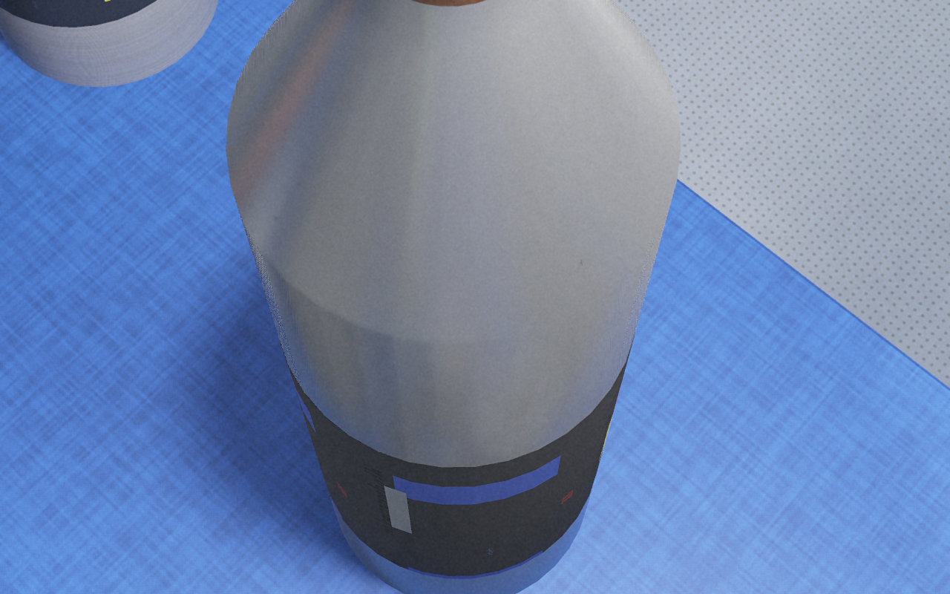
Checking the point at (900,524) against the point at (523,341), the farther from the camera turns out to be the point at (900,524).
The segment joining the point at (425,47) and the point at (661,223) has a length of 6.9 centimeters.
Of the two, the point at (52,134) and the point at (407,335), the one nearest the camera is the point at (407,335).
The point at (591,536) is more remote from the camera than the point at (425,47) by 25.9 centimeters.
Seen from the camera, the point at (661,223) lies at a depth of 27.5 centimeters.
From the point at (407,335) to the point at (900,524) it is 28.1 centimeters.
